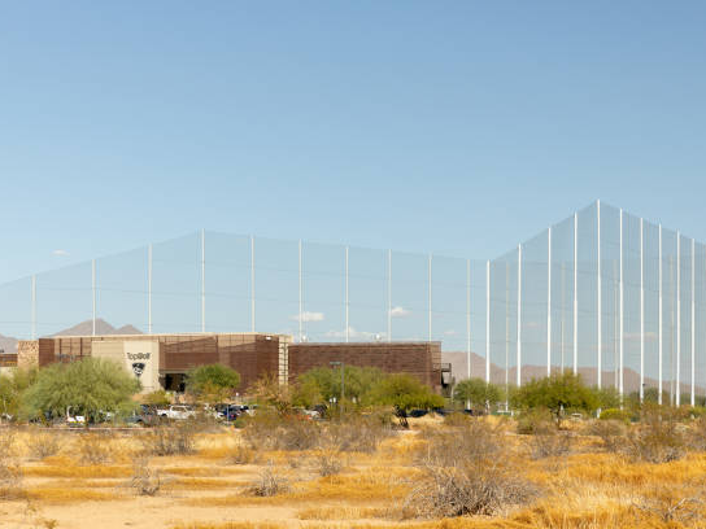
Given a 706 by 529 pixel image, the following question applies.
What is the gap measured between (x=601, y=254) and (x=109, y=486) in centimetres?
4851

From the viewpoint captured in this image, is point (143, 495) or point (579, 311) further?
point (579, 311)

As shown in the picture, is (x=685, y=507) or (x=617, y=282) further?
(x=617, y=282)

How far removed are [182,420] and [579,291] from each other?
33349 millimetres

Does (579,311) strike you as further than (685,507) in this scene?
Yes

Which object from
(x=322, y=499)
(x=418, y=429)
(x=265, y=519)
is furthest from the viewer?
(x=418, y=429)

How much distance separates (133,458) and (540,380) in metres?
40.5

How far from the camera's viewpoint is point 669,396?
79.0 metres

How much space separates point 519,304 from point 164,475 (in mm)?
46911

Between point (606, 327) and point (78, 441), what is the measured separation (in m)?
40.9

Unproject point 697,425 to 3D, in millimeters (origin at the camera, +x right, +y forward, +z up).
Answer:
(15470, 47094, -7255)

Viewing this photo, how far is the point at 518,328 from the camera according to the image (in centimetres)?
7543

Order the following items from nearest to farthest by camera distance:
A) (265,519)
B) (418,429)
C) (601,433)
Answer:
(265,519) → (601,433) → (418,429)

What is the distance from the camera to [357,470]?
34753mm

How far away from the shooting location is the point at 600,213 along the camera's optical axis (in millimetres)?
71797

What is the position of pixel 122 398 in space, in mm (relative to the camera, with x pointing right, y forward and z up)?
(-15191, 68790, -8858)

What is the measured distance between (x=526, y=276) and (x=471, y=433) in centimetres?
4421

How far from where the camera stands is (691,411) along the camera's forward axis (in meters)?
75.4

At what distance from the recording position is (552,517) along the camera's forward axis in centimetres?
1874

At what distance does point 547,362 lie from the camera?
71.6m

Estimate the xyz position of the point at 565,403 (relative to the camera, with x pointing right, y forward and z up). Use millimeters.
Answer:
(13687, 67577, -9000)

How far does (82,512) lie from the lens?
23.7 metres

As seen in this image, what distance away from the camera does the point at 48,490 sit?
2783 cm
